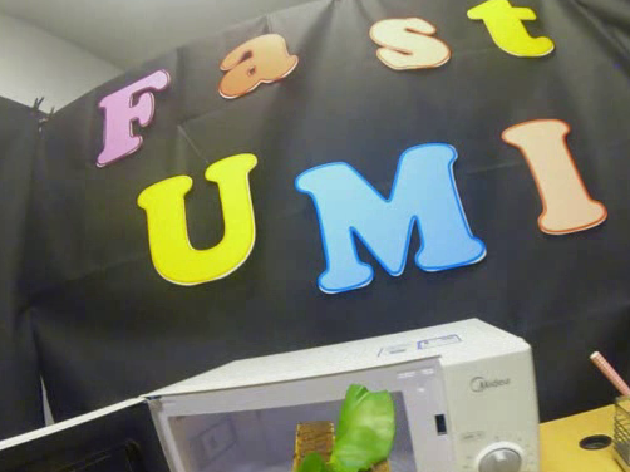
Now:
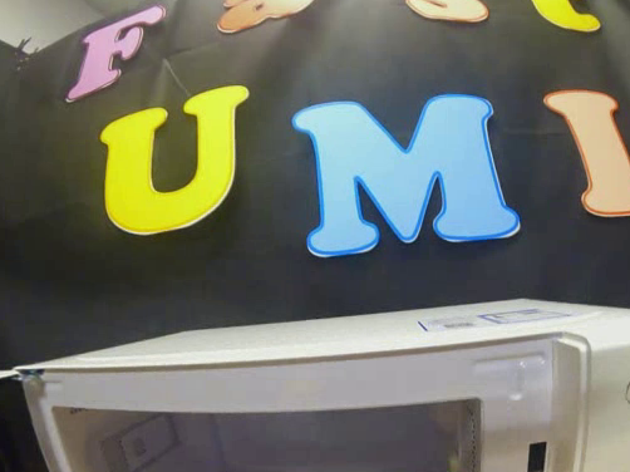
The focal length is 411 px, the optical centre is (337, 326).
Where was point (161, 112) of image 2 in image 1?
[186, 179]
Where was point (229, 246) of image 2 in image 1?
[258, 290]
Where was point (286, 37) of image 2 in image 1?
[279, 101]
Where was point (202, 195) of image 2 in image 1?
[232, 250]
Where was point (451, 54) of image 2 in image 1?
[419, 103]
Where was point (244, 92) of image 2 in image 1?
[252, 159]
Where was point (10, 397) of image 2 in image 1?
[140, 415]
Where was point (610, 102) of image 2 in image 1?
[562, 126]
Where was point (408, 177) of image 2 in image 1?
[391, 222]
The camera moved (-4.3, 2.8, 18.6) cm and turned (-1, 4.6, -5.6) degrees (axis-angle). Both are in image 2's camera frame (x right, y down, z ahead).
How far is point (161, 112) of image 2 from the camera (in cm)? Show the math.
In image 1: (186, 179)
Lens distortion: too large to triangulate
Depth by eye ≈ 65.8 cm
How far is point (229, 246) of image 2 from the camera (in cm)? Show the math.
In image 1: (258, 290)
Lens distortion: too large to triangulate
Depth by eye ≈ 64.9 cm
